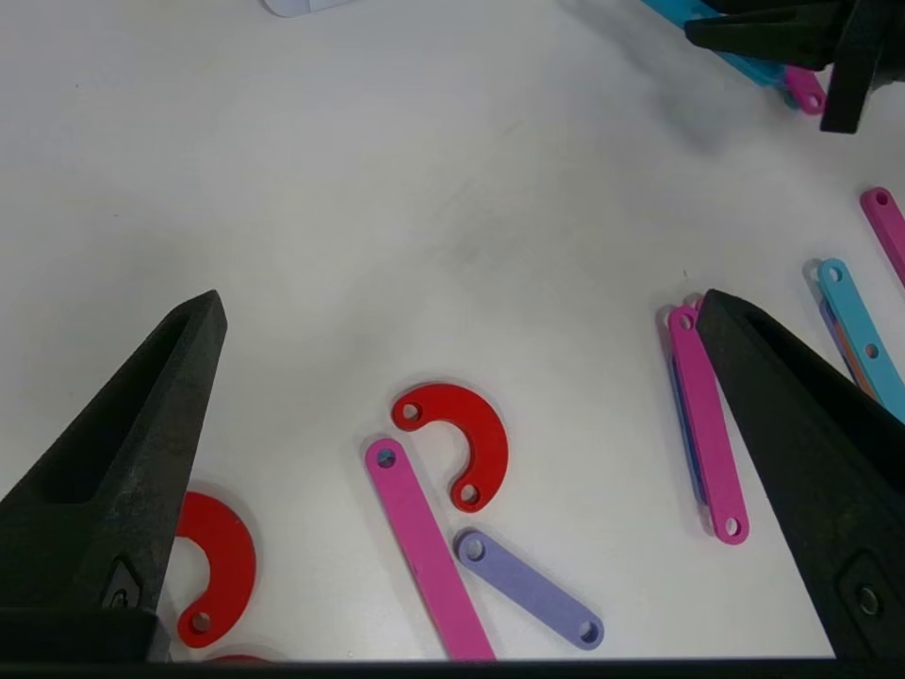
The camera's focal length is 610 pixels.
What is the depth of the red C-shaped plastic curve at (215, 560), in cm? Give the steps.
Physical span ≈ 6.2 cm
Endpoints: (215, 499), (216, 640)
Span in the image = √((216 − 215)² + (640 − 499)²) = 141 px
Depth = focal length × physical span / span in the image = 610 × 6.2 / 141 = 26.8 cm
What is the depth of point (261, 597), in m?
0.282
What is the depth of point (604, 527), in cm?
31.9
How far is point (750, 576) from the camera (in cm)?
32.8
